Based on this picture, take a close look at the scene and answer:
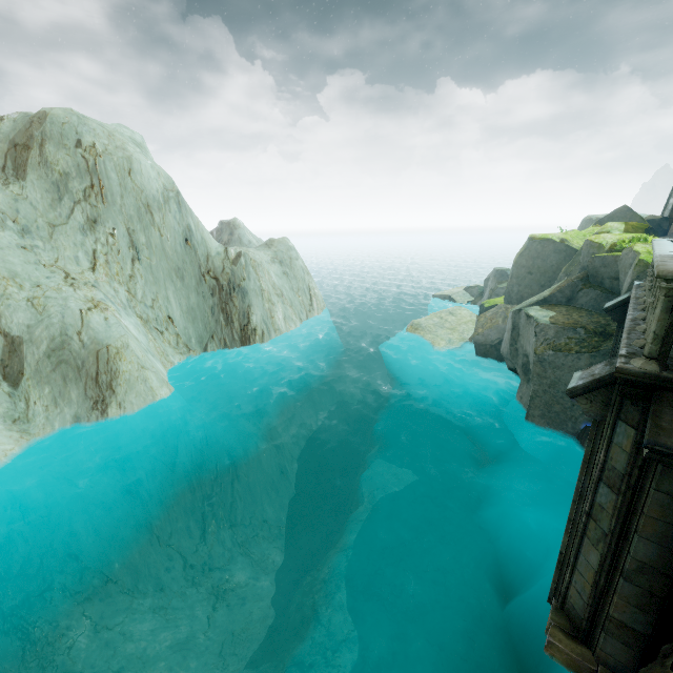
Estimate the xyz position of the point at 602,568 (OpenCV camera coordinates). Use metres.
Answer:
(4.32, 3.77, 5.47)

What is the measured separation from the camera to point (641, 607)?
16.5ft

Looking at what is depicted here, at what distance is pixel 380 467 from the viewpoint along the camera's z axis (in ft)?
54.3

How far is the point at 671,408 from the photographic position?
4246mm

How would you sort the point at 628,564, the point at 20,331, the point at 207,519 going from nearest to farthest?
the point at 628,564, the point at 20,331, the point at 207,519

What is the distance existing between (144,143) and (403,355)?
72.1ft

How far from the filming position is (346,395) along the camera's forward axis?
1121 inches

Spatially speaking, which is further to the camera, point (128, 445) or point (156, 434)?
point (156, 434)

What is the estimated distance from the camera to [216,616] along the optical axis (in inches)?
538

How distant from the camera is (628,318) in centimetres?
675

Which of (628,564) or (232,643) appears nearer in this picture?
(628,564)

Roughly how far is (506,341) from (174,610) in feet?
59.4

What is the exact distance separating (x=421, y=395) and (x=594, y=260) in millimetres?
11665

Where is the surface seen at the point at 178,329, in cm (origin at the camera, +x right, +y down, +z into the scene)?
(-964, -42, 2050)

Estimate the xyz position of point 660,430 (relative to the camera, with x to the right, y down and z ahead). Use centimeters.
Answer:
(402, 117, 417)

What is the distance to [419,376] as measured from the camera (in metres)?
21.2

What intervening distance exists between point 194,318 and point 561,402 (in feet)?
64.7

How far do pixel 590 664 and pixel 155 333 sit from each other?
20.7 m

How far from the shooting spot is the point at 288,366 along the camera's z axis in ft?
80.2

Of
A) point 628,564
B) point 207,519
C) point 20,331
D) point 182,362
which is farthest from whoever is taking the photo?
point 182,362

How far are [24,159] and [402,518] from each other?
2456 cm

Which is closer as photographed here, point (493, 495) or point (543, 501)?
point (543, 501)

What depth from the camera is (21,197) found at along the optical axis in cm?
1623
